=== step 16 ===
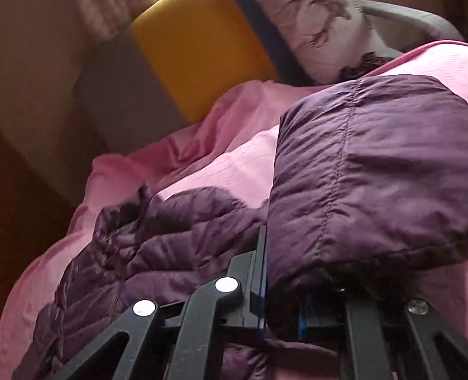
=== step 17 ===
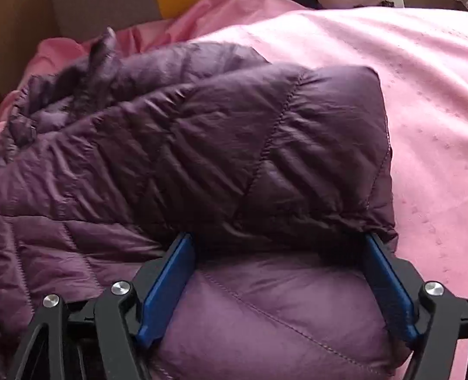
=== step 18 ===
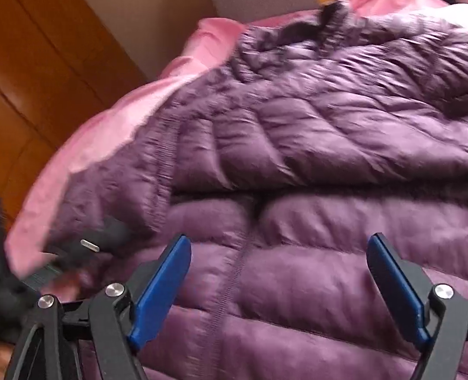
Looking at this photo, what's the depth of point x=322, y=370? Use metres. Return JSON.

{"result_m": 0.092}

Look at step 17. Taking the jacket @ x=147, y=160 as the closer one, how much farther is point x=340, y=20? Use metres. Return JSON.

{"result_m": 0.077}

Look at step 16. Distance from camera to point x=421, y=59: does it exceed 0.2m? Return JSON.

{"result": true}

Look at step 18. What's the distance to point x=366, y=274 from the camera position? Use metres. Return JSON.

{"result_m": 0.112}

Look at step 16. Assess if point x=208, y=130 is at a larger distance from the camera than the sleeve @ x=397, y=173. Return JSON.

{"result": true}

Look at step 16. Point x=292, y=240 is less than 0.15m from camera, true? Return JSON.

{"result": true}

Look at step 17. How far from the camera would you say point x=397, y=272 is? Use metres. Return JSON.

{"result_m": 0.076}

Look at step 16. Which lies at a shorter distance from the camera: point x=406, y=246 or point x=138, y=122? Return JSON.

{"result": "point x=406, y=246"}

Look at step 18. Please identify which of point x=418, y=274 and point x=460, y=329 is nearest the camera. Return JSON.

{"result": "point x=460, y=329"}

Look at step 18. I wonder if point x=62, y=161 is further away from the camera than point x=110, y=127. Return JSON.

{"result": true}

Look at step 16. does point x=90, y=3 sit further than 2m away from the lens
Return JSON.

{"result": false}

